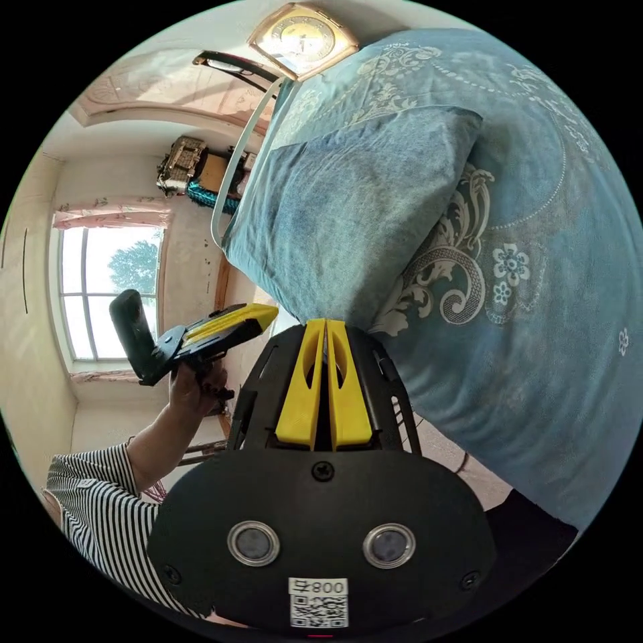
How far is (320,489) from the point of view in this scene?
0.040 m

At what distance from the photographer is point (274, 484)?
0.041 m

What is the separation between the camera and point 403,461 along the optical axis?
0.046 m
